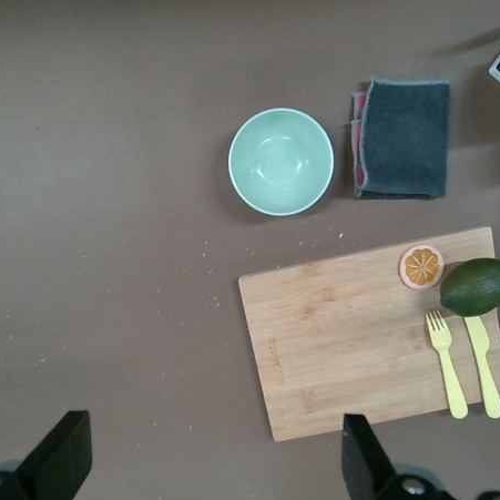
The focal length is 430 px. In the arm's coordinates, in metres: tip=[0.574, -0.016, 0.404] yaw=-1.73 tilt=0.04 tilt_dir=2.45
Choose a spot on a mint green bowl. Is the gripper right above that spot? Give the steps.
Mint green bowl: pixel (282, 157)
Going straight down, the gripper lands at: (244, 267)
Error right in the image ≈ 0.049 m
Error up in the image ≈ 0.136 m
Image right, in the arm's axes = (cos(yaw), sin(yaw)) = (cos(-1.73), sin(-1.73)) = (-0.159, -0.987)
Image up, in the arm's axes = (-sin(yaw), cos(yaw)) = (0.987, -0.159)
Move = error right × image right + error up × image up = 0.049 × (-0.159, -0.987) + 0.136 × (0.987, -0.159) = (0.126, -0.070) m
New position = tip + move = (0.574, -0.016) + (0.126, -0.070) = (0.700, -0.086) m
Distance to move = √(0.126² + (-0.070)²) = 0.144 m
Lined up (within 0.02 m)? 0.144 ≥ 0.02, so no
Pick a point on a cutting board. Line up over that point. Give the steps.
Cutting board: pixel (338, 332)
Going straight down, the gripper lands at: (244, 267)
Error right in the image ≈ 0.123 m
Error up in the image ≈ -0.086 m
Image right, in the arm's axes = (cos(yaw), sin(yaw)) = (cos(-1.73), sin(-1.73)) = (-0.159, -0.987)
Image up, in the arm's axes = (-sin(yaw), cos(yaw)) = (0.987, -0.159)
Move = error right × image right + error up × image up = 0.123 × (-0.159, -0.987) + (-0.086) × (0.987, -0.159) = (-0.104, -0.108) m
New position = tip + move = (0.574, -0.016) + (-0.104, -0.108) = (0.470, -0.124) m
Distance to move = √((-0.104)² + (-0.108)²) = 0.150 m
Lined up before the move (within 0.02 m)? 0.150 ≥ 0.02, so no
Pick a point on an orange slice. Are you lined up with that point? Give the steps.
Orange slice: pixel (421, 263)
Going straight down, the gripper lands at: (244, 267)
Error right in the image ≈ 0.225 m
Error up in the image ≈ 0.006 m
Image right, in the arm's axes = (cos(yaw), sin(yaw)) = (cos(-1.73), sin(-1.73)) = (-0.159, -0.987)
Image up, in the arm's axes = (-sin(yaw), cos(yaw)) = (0.987, -0.159)
Move = error right × image right + error up × image up = 0.225 × (-0.159, -0.987) + 0.006 × (0.987, -0.159) = (-0.030, -0.223) m
New position = tip + move = (0.574, -0.016) + (-0.030, -0.223) = (0.544, -0.239) m
Distance to move = √((-0.030)² + (-0.223)²) = 0.225 m
Lined up (within 0.02 m)? 0.225 ≥ 0.02, so no
